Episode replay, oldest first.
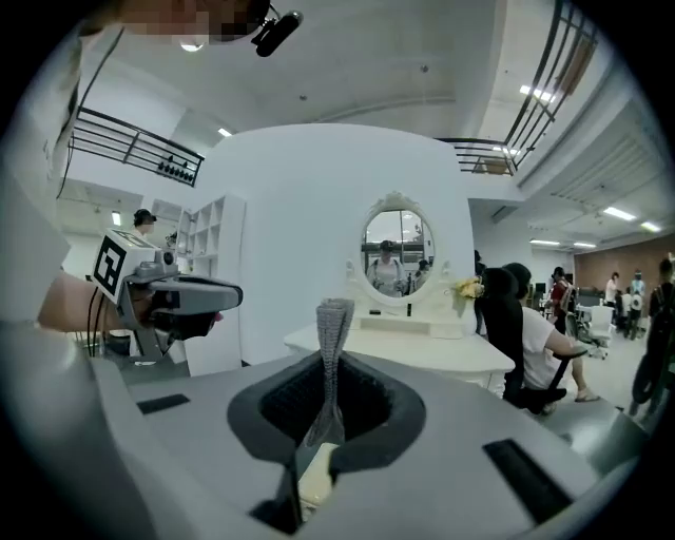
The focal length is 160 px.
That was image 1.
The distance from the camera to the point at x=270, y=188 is 1.43 m.
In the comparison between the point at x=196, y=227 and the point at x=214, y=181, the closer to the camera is the point at x=196, y=227.
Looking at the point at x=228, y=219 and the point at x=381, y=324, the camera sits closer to the point at x=381, y=324.
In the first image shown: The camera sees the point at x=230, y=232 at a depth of 1.44 m.
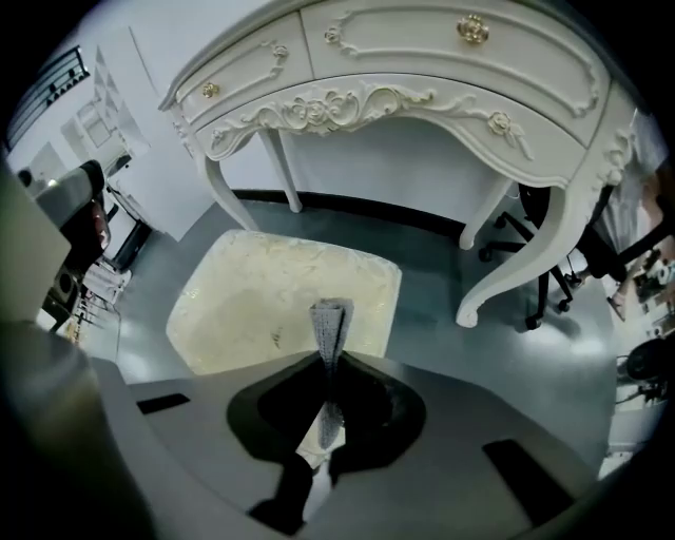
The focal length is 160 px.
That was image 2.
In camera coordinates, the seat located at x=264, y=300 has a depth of 0.19 m.
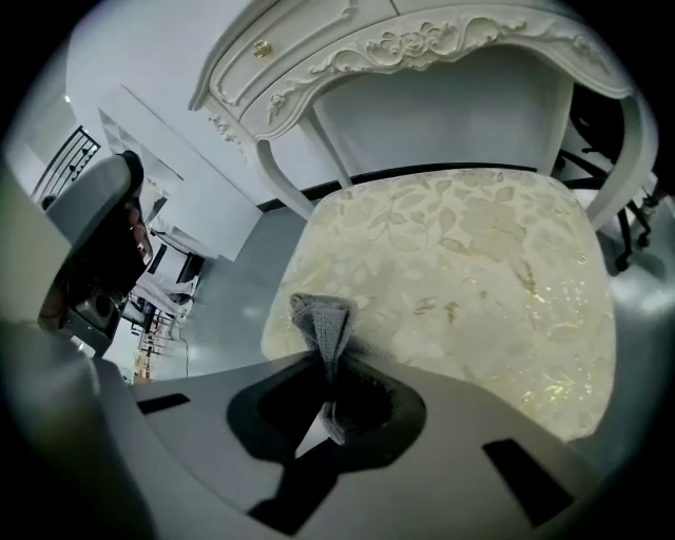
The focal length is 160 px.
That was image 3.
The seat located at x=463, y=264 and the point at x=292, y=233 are 1.07 m apart.
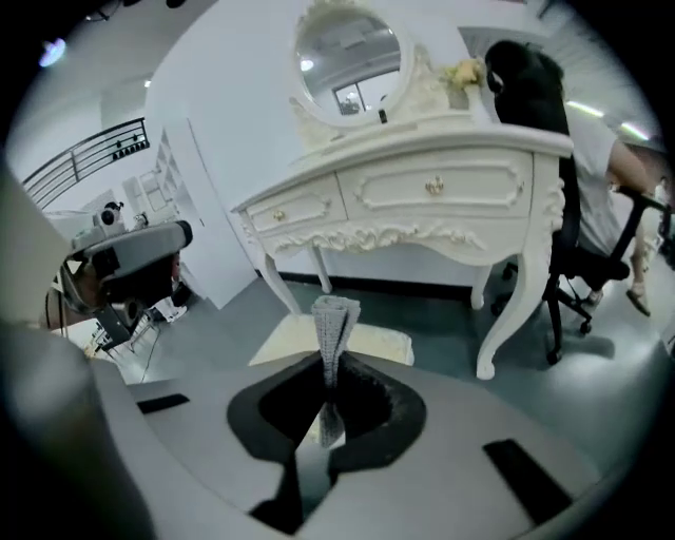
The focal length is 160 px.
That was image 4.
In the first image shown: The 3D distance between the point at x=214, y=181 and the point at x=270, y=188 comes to 1.46 m.
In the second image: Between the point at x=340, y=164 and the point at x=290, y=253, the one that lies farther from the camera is the point at x=340, y=164.
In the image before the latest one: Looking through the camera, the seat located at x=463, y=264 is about 0.09 m away.
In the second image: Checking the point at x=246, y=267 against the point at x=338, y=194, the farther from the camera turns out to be the point at x=338, y=194.
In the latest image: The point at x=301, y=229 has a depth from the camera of 0.47 m.
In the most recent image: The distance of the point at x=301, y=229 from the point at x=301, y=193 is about 0.11 m.
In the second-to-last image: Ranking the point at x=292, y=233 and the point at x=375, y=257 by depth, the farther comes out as the point at x=292, y=233.
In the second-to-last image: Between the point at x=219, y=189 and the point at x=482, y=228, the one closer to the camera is the point at x=482, y=228.
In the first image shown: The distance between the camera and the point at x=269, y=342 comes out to 1.34 m.
